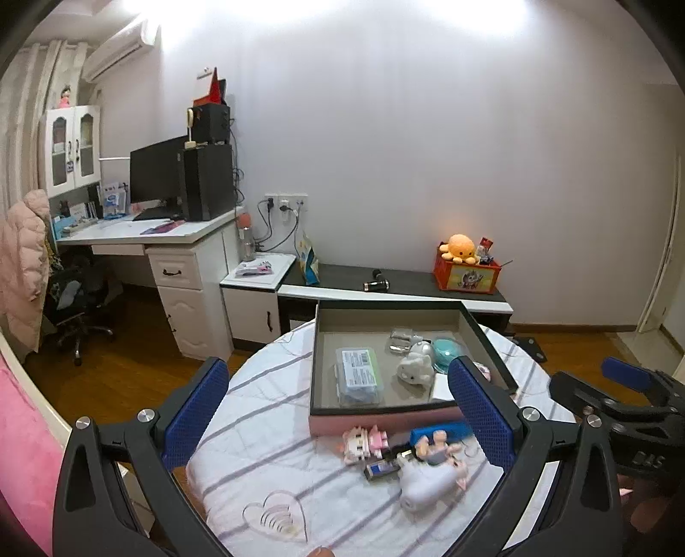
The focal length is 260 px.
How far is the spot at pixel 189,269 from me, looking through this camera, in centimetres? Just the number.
101.4
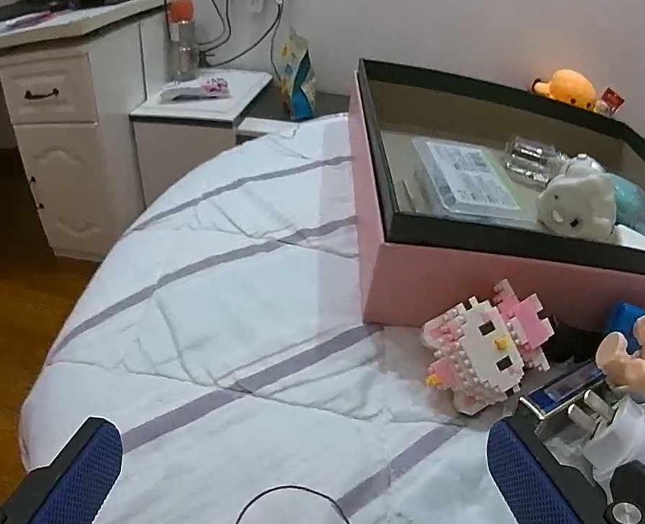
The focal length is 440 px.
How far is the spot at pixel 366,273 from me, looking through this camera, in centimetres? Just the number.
20.1
